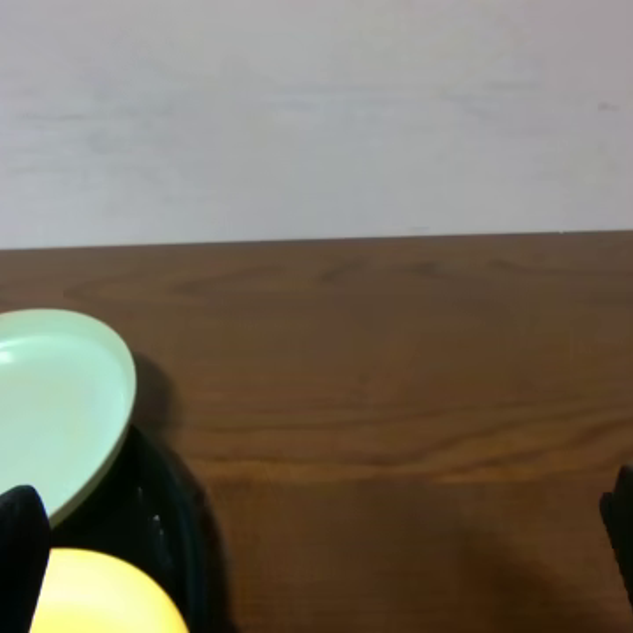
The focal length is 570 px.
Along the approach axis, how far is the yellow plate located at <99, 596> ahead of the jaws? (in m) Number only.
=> 0.092
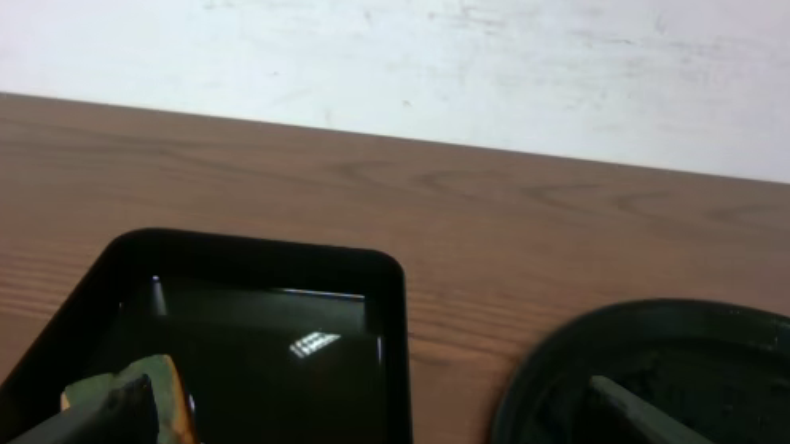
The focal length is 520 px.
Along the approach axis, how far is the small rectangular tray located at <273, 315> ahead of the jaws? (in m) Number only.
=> 0.204
